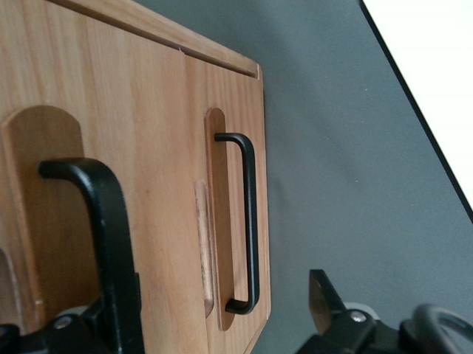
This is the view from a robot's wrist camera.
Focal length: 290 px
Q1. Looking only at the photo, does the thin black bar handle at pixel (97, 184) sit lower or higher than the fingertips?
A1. higher

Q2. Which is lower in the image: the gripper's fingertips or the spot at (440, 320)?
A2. the spot at (440, 320)

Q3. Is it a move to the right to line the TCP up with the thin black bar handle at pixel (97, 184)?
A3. no

